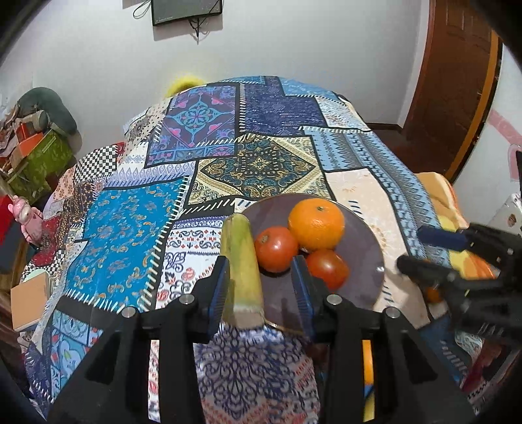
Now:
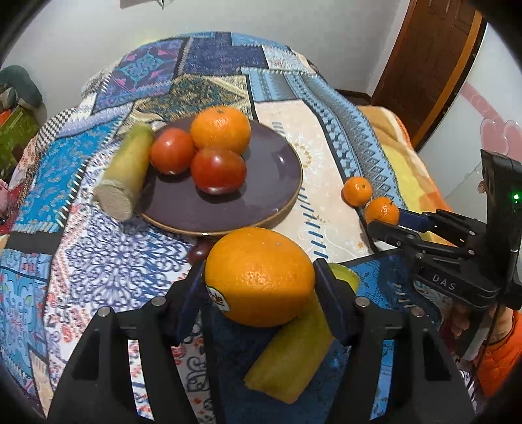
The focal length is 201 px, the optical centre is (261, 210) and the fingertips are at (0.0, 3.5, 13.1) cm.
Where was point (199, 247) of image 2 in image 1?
[316, 342]
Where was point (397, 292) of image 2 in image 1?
[443, 348]
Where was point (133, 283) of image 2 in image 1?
[257, 375]
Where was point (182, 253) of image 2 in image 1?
[299, 347]
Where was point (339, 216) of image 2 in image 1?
[408, 294]
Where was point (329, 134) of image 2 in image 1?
[397, 212]
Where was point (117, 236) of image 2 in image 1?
[227, 331]
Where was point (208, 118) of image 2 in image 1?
[311, 218]
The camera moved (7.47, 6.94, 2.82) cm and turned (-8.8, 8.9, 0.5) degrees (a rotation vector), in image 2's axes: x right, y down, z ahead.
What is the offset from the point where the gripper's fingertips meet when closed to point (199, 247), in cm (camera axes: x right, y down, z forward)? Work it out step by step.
In image 1: (316, 342)
Lens distortion: too large to triangulate
Estimated depth ≈ 14.8 cm
Right of the camera ≈ -4.8 cm
Down from the camera ≈ 2.8 cm
From the fingertips = (right, down, depth) − fingertips = (-4.8, 2.8, 14.8) − (0.0, 3.5, 13.1) = (-4.8, -0.7, 1.7) cm
Between the fingers? no
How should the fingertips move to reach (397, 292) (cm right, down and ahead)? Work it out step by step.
In image 1: (443, 348)
Lens distortion: too large to triangulate
Estimated depth ≈ 16.0 cm
Right of the camera ≈ 14.1 cm
Down from the camera ≈ 8.5 cm
From the fingertips = (right, down, depth) − fingertips = (14.1, 8.5, 16.0) − (0.0, 3.5, 13.1) = (14.1, 5.0, 2.9) cm
Between the fingers? no
